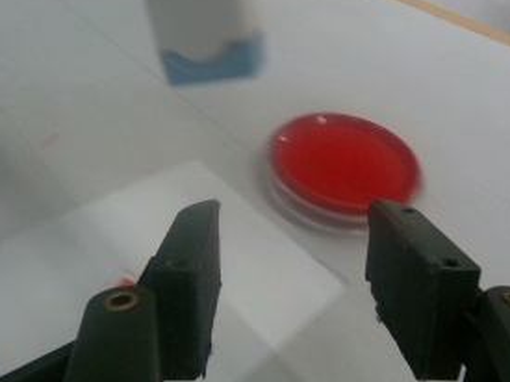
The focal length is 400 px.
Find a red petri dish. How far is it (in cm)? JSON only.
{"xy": [345, 164], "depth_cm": 20.0}
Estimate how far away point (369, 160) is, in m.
0.204
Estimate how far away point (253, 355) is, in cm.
14.1
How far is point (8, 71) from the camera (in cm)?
25.1
